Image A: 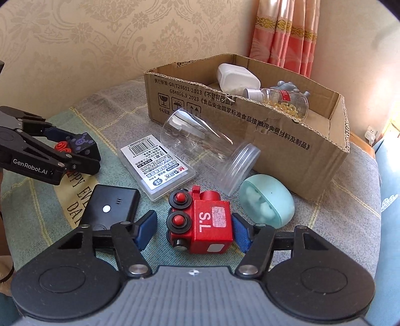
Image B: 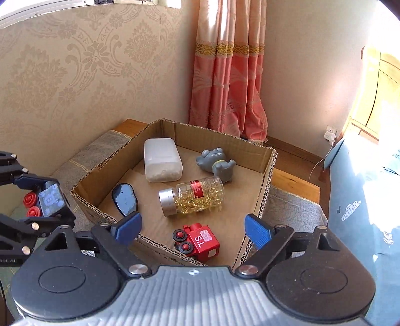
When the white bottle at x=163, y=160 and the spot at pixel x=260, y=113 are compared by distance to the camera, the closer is the white bottle at x=163, y=160.
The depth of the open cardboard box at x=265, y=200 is 23.3 cm.
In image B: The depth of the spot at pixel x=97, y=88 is 39.8 cm.
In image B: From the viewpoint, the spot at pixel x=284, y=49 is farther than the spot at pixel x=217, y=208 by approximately 60.3 cm.
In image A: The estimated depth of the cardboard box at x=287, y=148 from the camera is 15.3 cm.
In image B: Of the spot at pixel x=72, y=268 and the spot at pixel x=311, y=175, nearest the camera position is the spot at pixel x=72, y=268.
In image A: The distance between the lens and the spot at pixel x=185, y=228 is 11.7 cm.
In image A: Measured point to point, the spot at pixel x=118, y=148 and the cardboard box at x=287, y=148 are 19.7 cm apart.
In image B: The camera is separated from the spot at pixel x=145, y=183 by 32.5 cm.
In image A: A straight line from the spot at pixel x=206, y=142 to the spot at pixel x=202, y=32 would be 51.5 cm long.
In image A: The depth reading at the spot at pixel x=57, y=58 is 23.0 cm.
